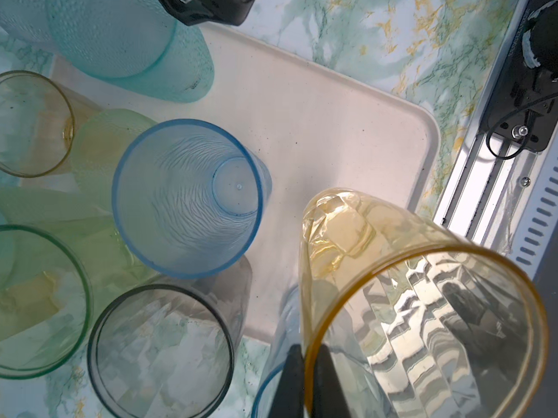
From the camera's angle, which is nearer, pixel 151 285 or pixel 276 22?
pixel 151 285

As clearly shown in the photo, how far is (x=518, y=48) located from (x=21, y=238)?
1.405 ft

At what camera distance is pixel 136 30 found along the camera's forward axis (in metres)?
0.179

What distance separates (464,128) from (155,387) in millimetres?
337

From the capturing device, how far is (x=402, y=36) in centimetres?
27.3

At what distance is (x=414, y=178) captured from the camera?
0.285 m

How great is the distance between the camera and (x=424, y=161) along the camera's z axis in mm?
281

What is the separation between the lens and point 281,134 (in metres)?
0.291

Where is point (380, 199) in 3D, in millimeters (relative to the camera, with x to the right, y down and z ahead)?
(108, -10, 290)

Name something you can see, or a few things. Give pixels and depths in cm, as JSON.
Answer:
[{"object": "tray", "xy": [345, 136], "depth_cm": 28.6}]

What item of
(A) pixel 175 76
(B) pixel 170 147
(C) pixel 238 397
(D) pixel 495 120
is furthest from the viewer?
(C) pixel 238 397

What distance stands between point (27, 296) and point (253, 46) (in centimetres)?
25.6

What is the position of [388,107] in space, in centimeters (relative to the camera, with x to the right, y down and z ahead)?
(11.3, -9.8, 27.8)

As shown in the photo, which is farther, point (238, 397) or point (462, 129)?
point (238, 397)

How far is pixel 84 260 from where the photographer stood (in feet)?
0.583

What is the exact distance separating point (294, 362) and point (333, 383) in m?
0.013

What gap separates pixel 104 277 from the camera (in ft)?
0.622

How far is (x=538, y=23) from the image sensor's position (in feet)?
0.790
